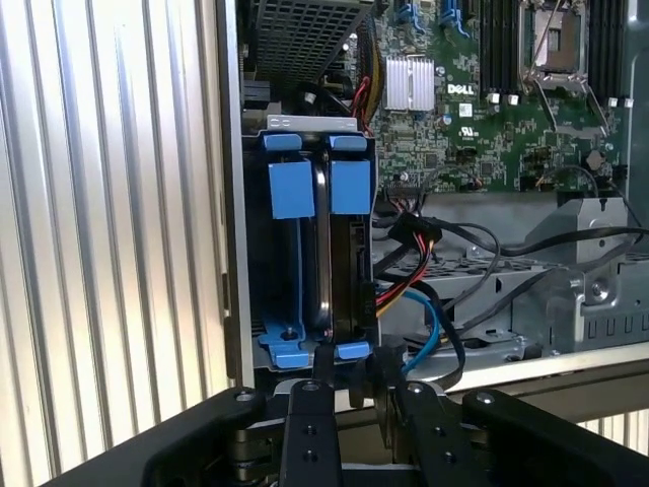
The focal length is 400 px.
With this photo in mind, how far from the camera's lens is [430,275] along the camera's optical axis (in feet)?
0.973

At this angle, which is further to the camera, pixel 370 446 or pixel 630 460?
pixel 370 446

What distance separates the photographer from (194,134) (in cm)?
33.4

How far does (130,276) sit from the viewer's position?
33.2cm

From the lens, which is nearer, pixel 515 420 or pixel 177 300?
pixel 515 420

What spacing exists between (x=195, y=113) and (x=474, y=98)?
248 mm

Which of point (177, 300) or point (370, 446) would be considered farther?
point (177, 300)

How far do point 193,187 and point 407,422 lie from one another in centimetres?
28.9

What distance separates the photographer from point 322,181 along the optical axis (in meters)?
0.202

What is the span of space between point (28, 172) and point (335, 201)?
261 millimetres

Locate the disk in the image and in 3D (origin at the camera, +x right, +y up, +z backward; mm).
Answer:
[350, 255], at (13, -4, -207)

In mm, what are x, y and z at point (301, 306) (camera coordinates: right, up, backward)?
(-14, -35, -239)

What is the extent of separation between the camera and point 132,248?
1.084ft

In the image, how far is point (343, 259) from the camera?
20.7 cm

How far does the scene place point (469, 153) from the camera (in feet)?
1.193

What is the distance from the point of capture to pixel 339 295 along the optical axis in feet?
0.683

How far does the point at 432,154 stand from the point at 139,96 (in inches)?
9.90

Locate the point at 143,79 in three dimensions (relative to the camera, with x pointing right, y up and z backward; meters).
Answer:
(-0.147, 0.136, -0.321)
